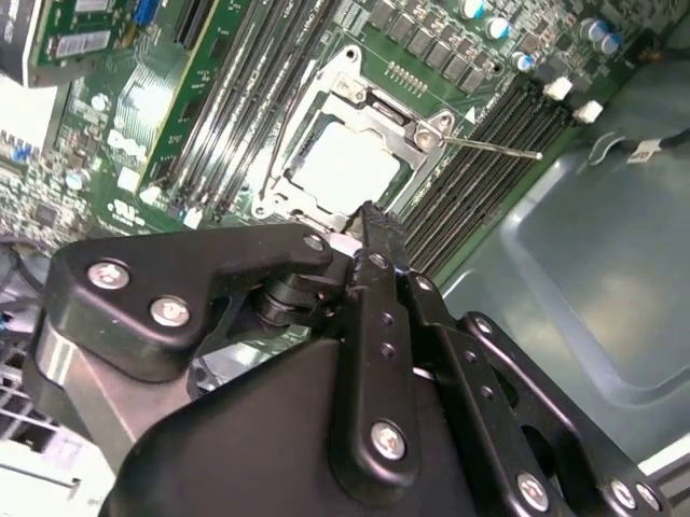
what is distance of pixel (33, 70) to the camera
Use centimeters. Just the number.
14.0

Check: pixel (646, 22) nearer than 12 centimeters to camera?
No

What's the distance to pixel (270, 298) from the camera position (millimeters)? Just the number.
106

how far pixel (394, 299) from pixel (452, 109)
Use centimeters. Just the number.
13.8

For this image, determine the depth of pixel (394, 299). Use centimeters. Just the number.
11.0

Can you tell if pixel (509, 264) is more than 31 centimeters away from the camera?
No

